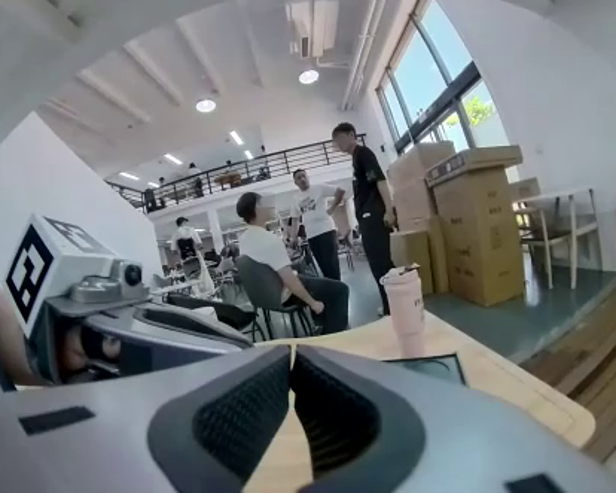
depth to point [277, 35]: 4.2 metres
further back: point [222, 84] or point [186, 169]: point [186, 169]
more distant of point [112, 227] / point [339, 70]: point [339, 70]
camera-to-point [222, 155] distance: 6.9 metres
